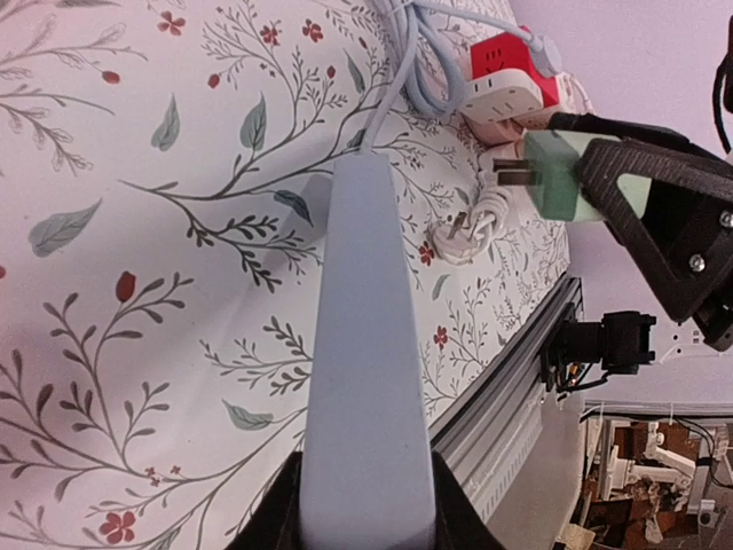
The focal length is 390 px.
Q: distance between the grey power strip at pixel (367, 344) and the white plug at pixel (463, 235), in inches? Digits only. 8.4
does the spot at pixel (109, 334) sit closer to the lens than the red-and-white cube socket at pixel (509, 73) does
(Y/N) Y
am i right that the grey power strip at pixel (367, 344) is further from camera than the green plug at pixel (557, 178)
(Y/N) N
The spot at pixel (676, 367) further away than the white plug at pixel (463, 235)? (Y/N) Y
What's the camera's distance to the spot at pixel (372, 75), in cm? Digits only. 24.7
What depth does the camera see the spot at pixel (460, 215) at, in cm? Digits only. 31.4
